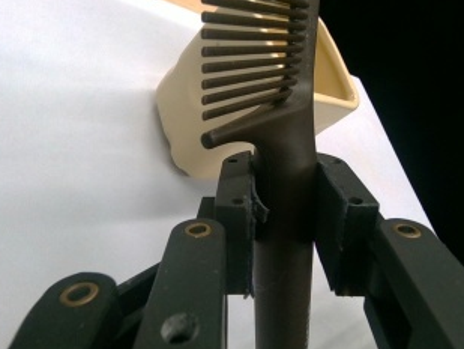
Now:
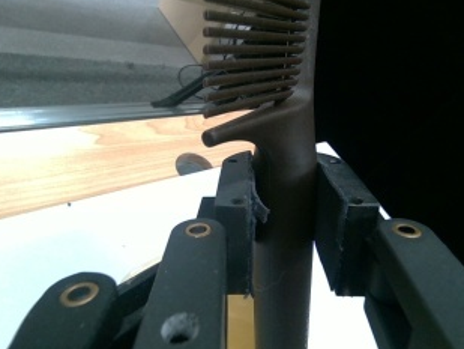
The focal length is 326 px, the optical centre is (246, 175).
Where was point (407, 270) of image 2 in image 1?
on the gripper
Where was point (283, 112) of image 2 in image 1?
moved
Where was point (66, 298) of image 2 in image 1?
on the gripper
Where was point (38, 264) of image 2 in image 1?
[127, 22]
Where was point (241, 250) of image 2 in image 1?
on the gripper
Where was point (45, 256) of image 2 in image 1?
[133, 20]
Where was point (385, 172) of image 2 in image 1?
hidden
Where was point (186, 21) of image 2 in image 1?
out of view
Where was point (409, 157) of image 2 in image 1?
[413, 151]
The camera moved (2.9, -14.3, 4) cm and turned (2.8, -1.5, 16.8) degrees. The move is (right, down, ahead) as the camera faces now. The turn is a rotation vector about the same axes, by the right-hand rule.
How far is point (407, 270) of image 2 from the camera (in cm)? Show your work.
Same point in image 1: it moves with the camera, so can't triangulate
Estimated depth ~ 6.1 cm
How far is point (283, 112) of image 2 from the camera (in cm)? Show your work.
Same point in image 1: it moved, so can't triangulate
Estimated depth ~ 8.9 cm
